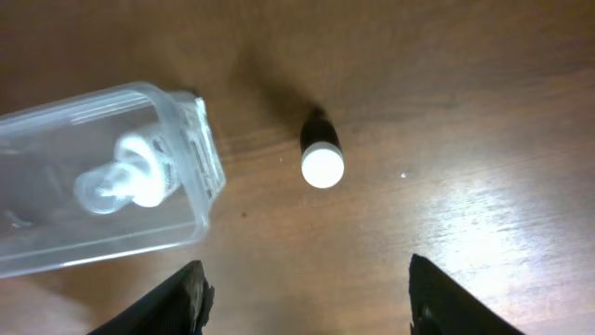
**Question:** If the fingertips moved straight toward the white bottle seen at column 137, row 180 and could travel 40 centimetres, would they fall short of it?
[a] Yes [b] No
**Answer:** b

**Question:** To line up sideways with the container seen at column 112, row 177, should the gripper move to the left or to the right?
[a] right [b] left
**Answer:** b

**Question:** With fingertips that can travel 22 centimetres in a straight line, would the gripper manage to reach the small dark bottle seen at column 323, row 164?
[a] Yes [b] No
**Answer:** a

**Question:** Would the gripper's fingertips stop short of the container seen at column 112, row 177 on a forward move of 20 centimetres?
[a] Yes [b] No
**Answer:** b

